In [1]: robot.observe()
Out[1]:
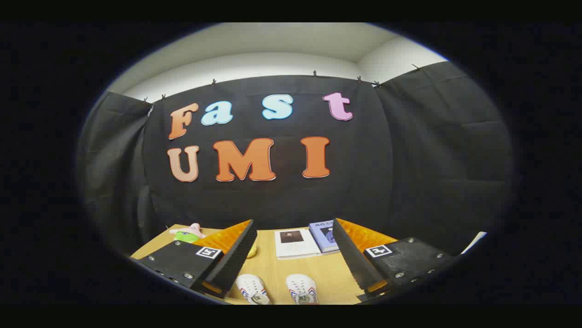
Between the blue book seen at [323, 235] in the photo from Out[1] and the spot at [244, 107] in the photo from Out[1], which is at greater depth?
The spot at [244, 107] in the photo from Out[1].
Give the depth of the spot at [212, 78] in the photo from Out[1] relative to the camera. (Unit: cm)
115.1 centimeters.
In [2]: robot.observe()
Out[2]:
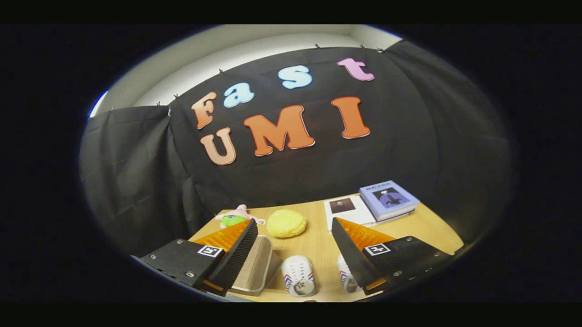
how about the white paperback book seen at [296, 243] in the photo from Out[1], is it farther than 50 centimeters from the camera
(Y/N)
Y.
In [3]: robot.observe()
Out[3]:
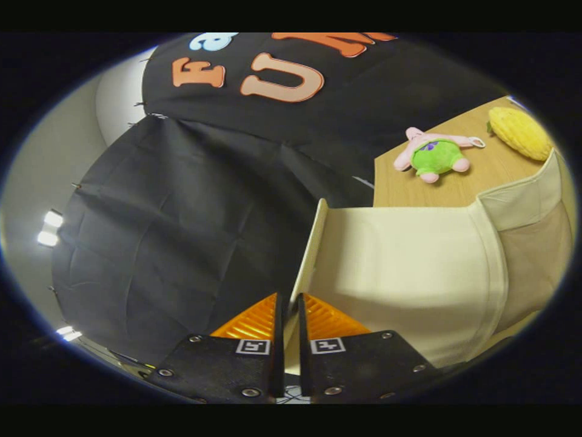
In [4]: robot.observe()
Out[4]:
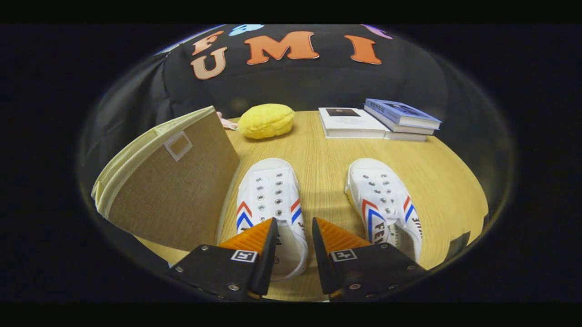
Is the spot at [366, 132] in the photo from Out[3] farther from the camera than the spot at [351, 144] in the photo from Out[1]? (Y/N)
N.
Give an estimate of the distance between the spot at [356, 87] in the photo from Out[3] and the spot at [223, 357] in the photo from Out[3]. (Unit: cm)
90.0 centimeters.
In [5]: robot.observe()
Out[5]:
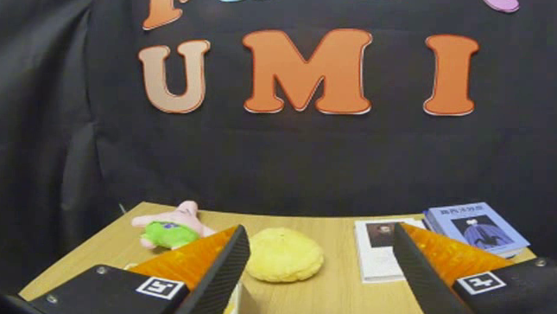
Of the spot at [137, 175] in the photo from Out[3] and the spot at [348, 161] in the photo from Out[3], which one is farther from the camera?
The spot at [348, 161] in the photo from Out[3].
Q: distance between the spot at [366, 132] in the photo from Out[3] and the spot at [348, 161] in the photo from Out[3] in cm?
25.7 centimeters.
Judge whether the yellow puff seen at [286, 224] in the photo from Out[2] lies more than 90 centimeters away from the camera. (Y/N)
N.
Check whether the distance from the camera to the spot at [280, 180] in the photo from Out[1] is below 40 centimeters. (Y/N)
N.
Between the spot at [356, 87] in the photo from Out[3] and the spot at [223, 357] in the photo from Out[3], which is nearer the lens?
The spot at [223, 357] in the photo from Out[3].
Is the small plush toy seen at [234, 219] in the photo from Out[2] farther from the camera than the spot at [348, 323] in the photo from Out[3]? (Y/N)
Y.
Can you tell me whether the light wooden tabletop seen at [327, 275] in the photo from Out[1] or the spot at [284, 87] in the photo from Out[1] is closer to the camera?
The light wooden tabletop seen at [327, 275] in the photo from Out[1].
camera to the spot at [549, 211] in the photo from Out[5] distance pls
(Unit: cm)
75.6 centimeters.
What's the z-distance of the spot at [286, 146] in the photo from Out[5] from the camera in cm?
93.6 centimeters.
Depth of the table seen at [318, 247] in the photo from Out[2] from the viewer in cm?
46.5 centimeters.
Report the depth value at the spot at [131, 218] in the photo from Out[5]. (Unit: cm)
88.3 centimeters.
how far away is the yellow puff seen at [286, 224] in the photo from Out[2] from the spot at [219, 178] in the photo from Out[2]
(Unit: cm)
81.3 centimeters.
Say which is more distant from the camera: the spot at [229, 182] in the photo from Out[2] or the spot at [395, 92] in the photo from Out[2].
The spot at [229, 182] in the photo from Out[2].
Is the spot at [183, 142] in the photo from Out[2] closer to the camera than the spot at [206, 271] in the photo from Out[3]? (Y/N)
N.
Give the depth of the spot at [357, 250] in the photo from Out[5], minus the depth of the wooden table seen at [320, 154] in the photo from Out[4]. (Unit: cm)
36.7 centimeters.
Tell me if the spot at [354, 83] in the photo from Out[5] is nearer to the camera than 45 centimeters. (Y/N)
N.
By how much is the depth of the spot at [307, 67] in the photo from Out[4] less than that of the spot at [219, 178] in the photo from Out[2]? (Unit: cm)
49.9 centimeters.
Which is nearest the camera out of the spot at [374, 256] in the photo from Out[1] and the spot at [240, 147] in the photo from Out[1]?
The spot at [374, 256] in the photo from Out[1].
